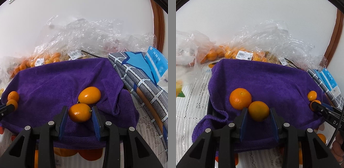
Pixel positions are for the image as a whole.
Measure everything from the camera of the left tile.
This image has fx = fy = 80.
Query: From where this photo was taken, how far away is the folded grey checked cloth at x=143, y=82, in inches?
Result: 4.8 inches.
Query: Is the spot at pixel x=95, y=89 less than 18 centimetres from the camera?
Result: Yes.
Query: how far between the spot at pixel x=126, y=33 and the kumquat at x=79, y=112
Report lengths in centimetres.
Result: 41.6 centimetres.
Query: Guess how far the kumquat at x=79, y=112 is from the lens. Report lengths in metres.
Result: 0.105 metres.
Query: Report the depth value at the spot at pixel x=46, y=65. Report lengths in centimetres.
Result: 23.1 centimetres.
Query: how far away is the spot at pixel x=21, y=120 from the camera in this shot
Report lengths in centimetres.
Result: 12.5 centimetres.
